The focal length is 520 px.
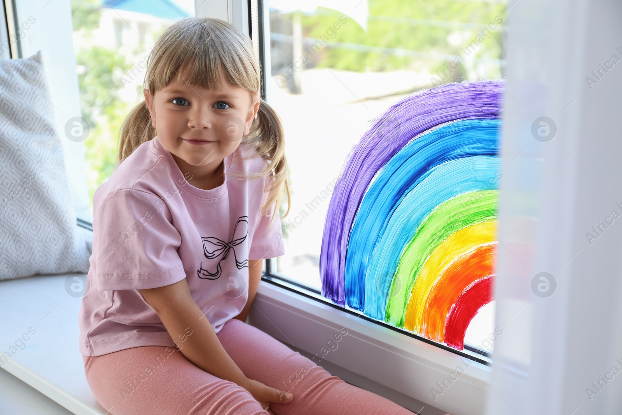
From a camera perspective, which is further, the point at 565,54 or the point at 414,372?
the point at 414,372

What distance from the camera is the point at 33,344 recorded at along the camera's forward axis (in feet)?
3.15

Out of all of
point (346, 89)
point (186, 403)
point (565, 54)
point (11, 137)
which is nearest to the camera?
point (565, 54)

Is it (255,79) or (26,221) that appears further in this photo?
(26,221)

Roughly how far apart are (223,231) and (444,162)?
1.21ft

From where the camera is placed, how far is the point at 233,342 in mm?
881

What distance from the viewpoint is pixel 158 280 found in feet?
2.40

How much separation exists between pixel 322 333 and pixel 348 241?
18cm

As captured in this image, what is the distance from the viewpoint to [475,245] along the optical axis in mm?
755

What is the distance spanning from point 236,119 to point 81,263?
691 millimetres

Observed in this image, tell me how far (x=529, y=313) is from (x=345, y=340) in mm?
458

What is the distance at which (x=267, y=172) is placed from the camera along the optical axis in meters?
0.89

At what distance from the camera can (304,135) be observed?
96 centimetres

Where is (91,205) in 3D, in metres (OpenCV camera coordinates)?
(-0.64, 0.00, 1.52)

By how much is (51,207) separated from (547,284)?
110 cm

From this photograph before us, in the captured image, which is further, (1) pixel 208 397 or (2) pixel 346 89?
(2) pixel 346 89

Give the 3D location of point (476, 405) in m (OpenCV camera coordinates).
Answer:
(0.23, 0.28, 0.74)

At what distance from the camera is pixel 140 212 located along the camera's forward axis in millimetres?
737

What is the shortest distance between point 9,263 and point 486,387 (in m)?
1.02

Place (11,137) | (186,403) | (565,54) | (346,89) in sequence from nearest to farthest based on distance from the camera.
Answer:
1. (565,54)
2. (186,403)
3. (346,89)
4. (11,137)

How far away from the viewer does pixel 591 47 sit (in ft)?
1.43

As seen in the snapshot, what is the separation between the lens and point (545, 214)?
471 mm

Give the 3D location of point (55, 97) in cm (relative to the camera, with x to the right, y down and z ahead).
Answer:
(-68, -29, 139)
